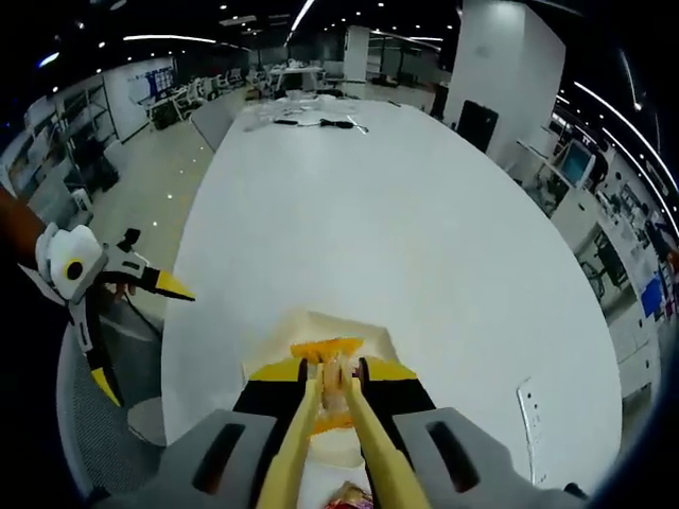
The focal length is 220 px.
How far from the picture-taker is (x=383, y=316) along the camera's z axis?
13.23 inches

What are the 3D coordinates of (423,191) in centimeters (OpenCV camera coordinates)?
(23.9, -18.6, 55.3)

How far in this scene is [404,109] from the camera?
3.817 ft

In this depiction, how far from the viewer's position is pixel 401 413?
6.2 centimetres

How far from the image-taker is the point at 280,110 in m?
0.935

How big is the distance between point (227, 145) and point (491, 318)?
0.966 m

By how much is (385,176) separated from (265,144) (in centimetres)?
44.1

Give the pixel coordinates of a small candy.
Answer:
(335, 373)

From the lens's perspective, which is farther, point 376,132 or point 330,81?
point 330,81

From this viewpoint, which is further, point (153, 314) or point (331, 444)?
point (153, 314)

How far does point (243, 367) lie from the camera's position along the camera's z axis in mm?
274

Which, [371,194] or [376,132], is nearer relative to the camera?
[371,194]

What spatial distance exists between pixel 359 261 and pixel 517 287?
368mm

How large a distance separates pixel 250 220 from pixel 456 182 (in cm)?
60.7

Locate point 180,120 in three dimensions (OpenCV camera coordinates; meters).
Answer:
(-3.854, -3.491, 3.769)

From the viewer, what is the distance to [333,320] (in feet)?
0.979

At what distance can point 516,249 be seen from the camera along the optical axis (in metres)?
0.447

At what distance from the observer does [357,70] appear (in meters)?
4.151
